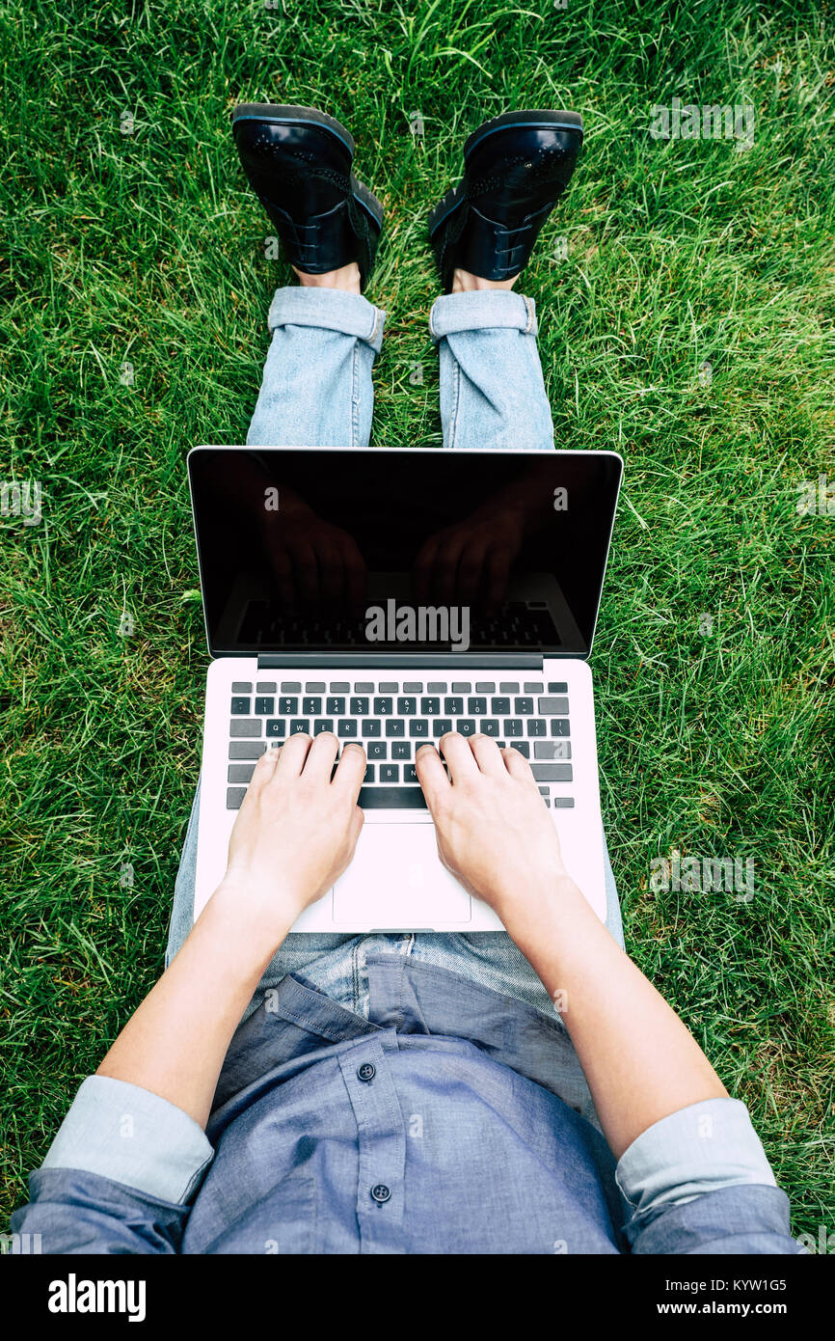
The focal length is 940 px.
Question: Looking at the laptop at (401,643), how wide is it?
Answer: 32.1cm

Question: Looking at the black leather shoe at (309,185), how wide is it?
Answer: 10.1cm

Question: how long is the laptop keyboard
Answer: 29.1cm

